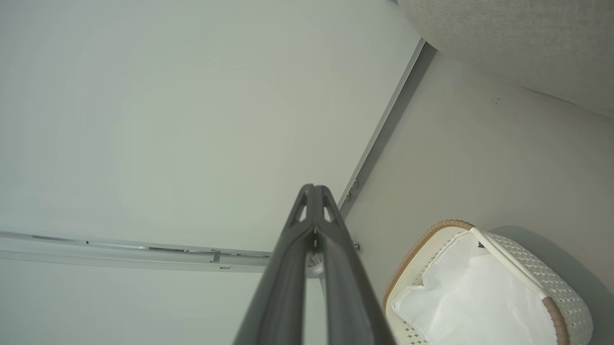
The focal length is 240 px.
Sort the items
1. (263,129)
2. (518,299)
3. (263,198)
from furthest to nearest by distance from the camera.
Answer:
(263,198) > (263,129) > (518,299)

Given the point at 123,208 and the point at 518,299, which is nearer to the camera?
the point at 518,299

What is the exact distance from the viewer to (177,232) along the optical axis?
0.854m

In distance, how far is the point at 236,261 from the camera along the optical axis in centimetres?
89.0

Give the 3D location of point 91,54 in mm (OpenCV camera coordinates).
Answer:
(-496, -272, 521)

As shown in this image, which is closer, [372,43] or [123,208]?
[372,43]

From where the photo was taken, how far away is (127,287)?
684 mm

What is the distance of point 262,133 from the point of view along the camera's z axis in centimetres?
69.9

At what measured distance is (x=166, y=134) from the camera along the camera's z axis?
2.142 feet

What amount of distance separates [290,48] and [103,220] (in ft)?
2.670

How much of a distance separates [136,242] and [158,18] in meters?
0.743

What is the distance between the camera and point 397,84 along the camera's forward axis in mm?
678

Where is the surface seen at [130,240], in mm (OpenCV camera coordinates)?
(-632, 244, 836)

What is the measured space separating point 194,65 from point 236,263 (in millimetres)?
674

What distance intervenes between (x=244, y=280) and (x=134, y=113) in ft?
2.023

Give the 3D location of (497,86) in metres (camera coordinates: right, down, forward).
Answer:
(0.402, -0.183, 0.488)

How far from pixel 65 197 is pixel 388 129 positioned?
3.466ft

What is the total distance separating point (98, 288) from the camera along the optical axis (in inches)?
25.78

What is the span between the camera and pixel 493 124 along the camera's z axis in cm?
48.3

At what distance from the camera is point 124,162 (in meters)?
0.672

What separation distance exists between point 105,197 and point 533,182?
107.2cm

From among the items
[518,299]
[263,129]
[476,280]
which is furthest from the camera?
[263,129]

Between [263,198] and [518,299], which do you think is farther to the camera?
[263,198]
